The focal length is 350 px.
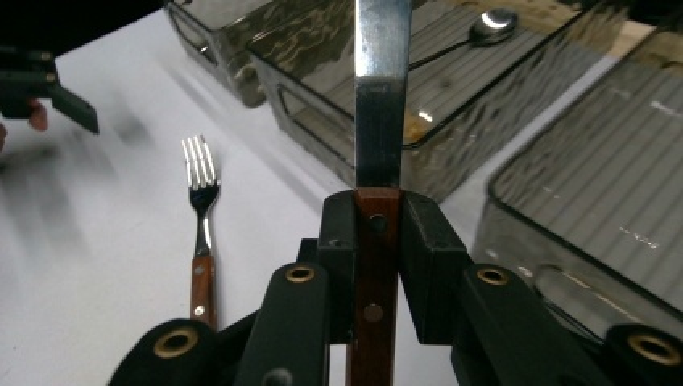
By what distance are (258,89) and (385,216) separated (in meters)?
0.255

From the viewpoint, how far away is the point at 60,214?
0.277 meters

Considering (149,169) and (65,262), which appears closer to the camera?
(65,262)

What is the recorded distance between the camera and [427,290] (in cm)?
7.2

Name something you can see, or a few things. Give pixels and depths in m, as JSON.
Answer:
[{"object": "blade", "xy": [379, 97], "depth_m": 0.088}]

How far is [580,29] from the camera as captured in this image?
0.706ft

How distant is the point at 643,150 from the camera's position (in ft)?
0.751

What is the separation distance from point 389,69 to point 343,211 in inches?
1.44

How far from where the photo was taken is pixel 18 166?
1.055 feet

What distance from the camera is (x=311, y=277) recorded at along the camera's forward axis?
0.223 ft

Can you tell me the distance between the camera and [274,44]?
0.916ft

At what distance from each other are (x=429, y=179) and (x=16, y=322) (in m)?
0.277

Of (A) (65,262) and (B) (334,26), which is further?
(B) (334,26)

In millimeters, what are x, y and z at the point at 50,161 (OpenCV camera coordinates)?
(-267, -30, 319)

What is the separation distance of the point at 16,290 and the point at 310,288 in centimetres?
28.5

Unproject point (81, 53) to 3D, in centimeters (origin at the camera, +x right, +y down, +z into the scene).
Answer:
(-32.4, -17.6, 43.3)

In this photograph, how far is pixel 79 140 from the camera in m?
0.331

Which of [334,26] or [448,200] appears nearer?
[448,200]
